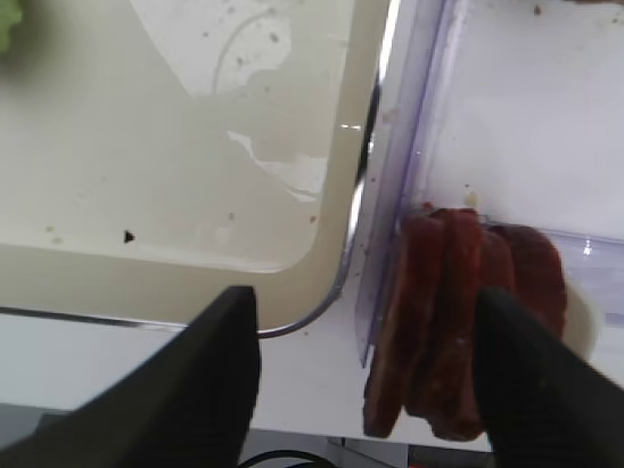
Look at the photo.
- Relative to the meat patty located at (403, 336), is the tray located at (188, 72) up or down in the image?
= up
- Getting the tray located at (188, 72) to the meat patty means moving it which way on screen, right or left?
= right
